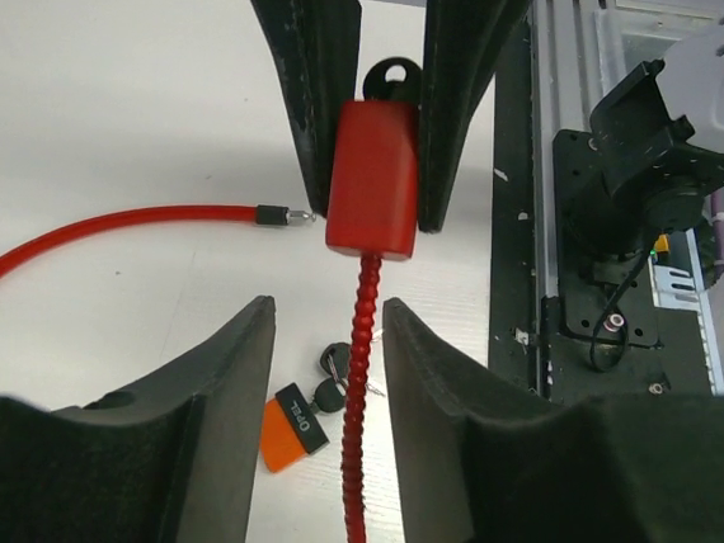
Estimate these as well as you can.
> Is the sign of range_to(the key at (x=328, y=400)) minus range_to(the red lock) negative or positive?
positive
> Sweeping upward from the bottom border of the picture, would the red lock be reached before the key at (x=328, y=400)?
no
